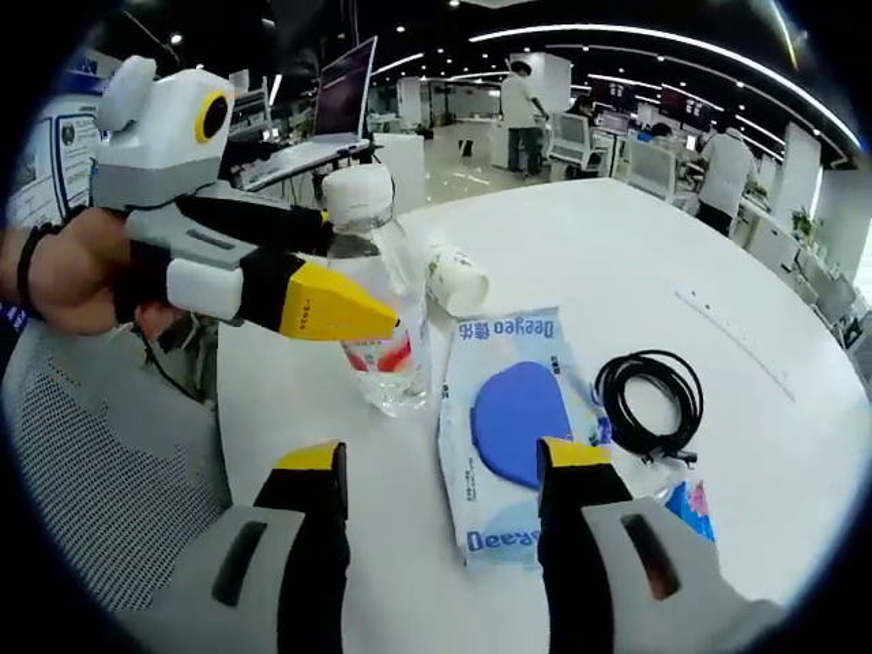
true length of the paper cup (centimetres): 7.3
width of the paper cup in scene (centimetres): 5.0
